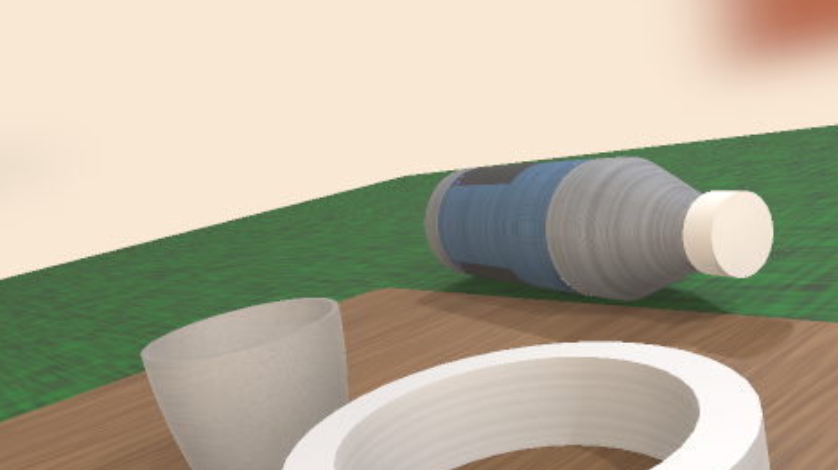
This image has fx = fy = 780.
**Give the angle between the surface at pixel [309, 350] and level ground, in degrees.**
86

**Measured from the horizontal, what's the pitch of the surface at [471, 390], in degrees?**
90

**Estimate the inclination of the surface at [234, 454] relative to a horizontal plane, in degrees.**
78

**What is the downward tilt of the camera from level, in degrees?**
8

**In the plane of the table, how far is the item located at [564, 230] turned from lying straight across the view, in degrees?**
63

